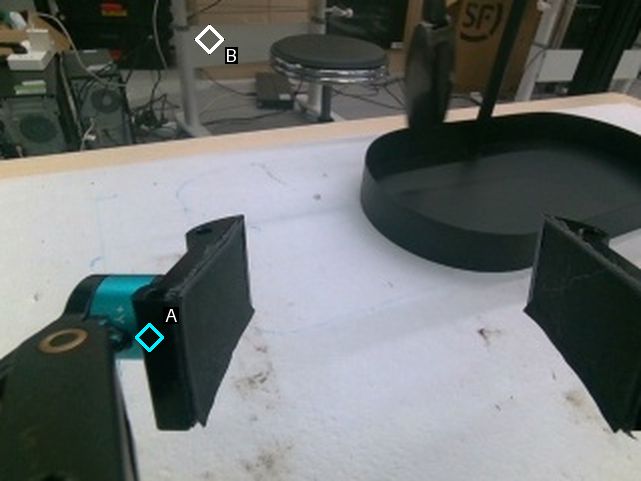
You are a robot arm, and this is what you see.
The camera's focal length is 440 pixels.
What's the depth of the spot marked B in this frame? Roughly 64.2 inches.
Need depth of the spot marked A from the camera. Roughly 2.9 inches.
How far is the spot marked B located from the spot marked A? Roughly 69.8 inches.
